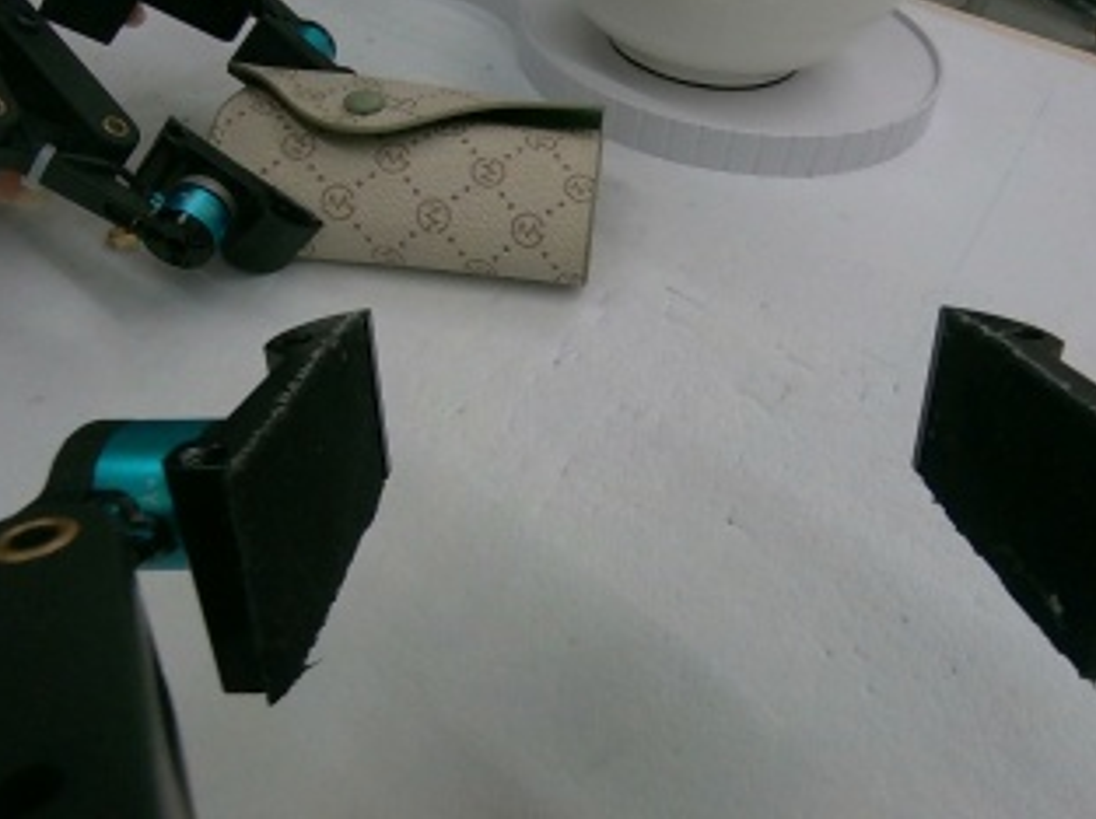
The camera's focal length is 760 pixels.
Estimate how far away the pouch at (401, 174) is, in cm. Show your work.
Actual size ≈ 5.1 cm
Endpoints: (391, 262), (413, 82)
Size in pixels = √((413 − 391)² + (262 − 82)²) = 181 px
Distance = focal length × actual size / size in pixels = 760 × 5.1 / 181 = 21.4 cm
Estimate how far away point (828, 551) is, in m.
0.160
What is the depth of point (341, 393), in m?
0.096
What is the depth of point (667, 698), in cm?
13.6
